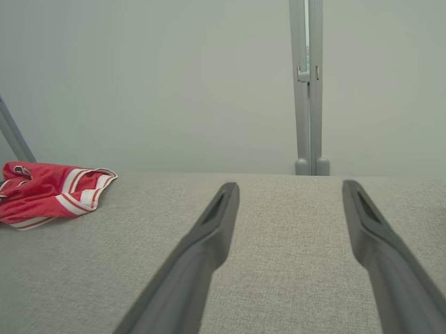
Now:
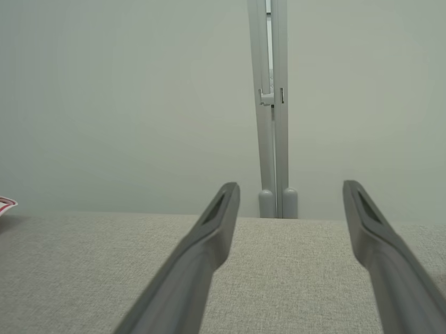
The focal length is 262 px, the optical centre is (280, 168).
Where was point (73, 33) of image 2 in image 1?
[137, 23]
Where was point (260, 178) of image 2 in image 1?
[297, 147]
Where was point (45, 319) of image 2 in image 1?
[168, 232]
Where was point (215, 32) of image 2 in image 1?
[258, 18]
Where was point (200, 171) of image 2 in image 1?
[244, 141]
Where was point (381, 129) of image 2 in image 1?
[407, 101]
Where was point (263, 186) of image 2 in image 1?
[299, 155]
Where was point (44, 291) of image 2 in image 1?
[161, 217]
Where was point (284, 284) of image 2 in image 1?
[331, 213]
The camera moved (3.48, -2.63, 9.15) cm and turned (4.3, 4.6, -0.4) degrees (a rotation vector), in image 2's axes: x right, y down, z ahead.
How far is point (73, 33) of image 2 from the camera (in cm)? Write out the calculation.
Same point in image 1: (137, 23)
Lens distortion: too large to triangulate
Depth by eye ≈ 52.7 cm
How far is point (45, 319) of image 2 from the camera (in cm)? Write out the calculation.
Same point in image 1: (168, 232)
Lens distortion: too large to triangulate
Depth by eye ≈ 21.2 cm
